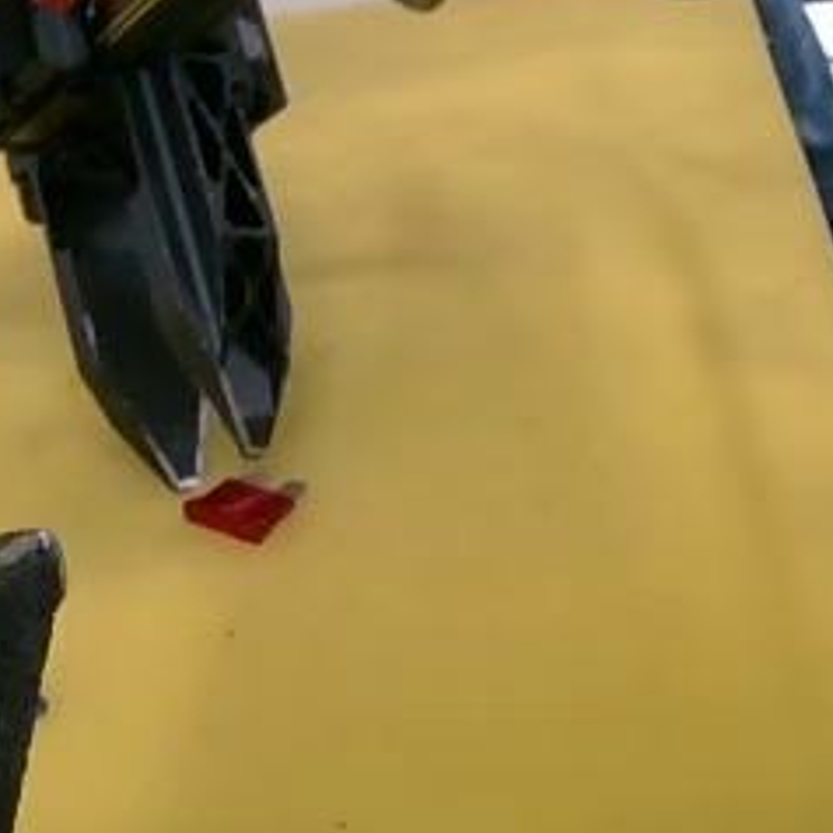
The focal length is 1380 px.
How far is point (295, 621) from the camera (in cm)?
24.4
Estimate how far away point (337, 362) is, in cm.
31.0
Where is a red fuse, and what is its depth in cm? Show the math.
Location: (243, 509)
Endpoints: (183, 508), (284, 514)
Span in the image = sqrt((284 - 183)**2 + (514 - 508)**2) = 101 px
True span ~ 2.0 cm
Distance = focal length * true span / span in the image = 1380 * 2.0 / 101 = 27.3 cm
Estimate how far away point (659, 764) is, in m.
0.21
